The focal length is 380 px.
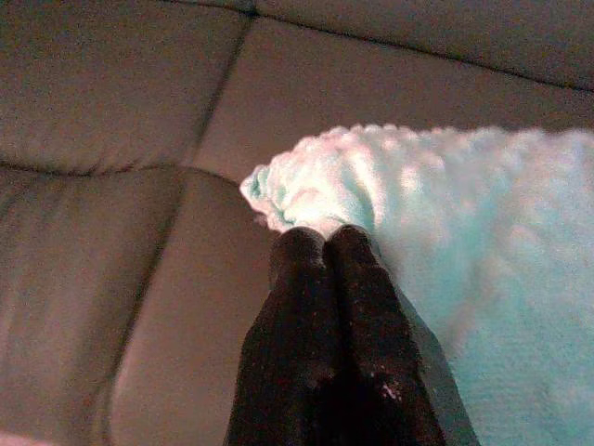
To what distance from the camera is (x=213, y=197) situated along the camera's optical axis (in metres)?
0.409

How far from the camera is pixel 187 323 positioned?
338mm

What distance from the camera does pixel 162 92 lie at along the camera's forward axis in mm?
466

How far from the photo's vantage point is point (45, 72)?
45.6cm

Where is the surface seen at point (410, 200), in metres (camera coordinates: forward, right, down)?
(0.114, 0.033, -0.007)

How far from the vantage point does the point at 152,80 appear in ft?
1.551

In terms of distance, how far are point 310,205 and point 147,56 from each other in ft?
1.574

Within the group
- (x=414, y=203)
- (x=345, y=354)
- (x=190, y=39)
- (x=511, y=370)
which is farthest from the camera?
(x=190, y=39)

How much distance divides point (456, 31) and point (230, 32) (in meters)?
0.311

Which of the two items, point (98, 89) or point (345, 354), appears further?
point (98, 89)

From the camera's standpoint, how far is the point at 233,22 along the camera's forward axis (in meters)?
0.545

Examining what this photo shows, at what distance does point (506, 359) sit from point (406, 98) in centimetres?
47.1

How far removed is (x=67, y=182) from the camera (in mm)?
408

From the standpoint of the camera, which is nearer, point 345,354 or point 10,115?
point 345,354

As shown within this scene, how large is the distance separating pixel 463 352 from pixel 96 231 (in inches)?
14.76

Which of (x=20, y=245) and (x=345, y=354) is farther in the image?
(x=20, y=245)

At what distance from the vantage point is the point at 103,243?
1.191 feet

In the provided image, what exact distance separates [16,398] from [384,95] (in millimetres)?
505

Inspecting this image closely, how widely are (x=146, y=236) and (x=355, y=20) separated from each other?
1.319 feet

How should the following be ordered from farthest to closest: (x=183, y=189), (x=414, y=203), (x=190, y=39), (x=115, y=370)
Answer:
(x=190, y=39)
(x=183, y=189)
(x=115, y=370)
(x=414, y=203)

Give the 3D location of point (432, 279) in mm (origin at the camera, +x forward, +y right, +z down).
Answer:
(98, 34, 15)

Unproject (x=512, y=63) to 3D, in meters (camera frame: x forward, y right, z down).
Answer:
(0.525, 0.296, -0.222)

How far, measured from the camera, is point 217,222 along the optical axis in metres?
0.393
